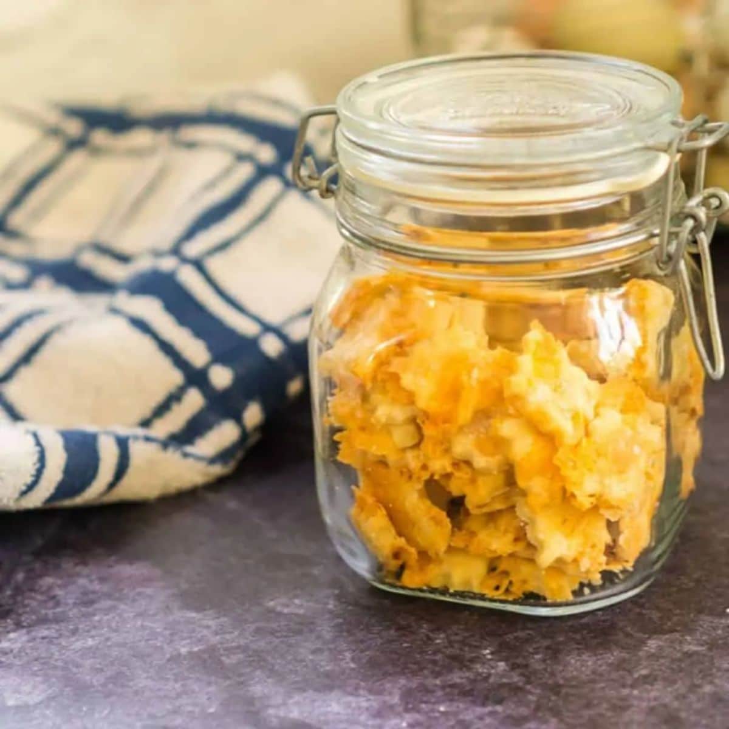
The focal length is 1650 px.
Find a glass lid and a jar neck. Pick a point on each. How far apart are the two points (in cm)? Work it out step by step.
Glass lid: pixel (509, 121), depth ≈ 45.9 cm
Jar neck: pixel (506, 226), depth ≈ 44.7 cm
Offset in the image plane ≈ 3.0 cm
Depth offset = 45.9 − 44.7 = 1.2 cm
Distance = √(offset in the image plane² + depth offset²) = √(3.0² + 1.2²) = 3.2 cm
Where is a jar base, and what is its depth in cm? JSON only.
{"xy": [522, 605], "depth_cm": 46.9}
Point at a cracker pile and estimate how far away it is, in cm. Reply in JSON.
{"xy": [507, 430], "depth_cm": 44.1}
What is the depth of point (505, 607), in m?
0.47
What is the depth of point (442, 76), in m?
0.49
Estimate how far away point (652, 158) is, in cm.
44.9
